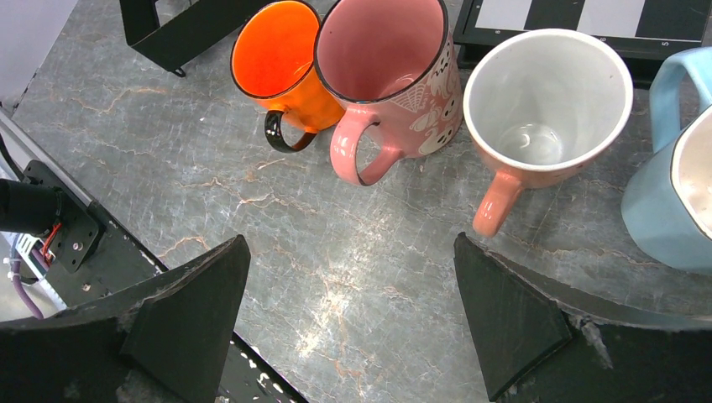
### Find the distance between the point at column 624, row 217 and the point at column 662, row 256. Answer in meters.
about 0.029 meters

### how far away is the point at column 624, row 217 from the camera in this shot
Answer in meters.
about 0.225 meters

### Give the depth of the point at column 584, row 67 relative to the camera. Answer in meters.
about 0.204 meters

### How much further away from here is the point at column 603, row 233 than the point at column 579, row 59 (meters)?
about 0.057 meters

